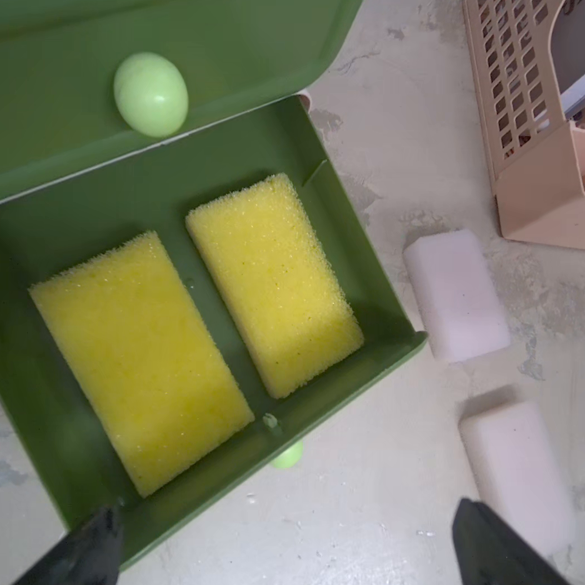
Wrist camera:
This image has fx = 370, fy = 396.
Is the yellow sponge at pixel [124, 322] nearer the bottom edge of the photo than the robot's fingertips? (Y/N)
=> N
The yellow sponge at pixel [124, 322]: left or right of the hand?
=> left
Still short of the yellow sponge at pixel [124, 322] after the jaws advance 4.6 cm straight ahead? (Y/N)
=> Y
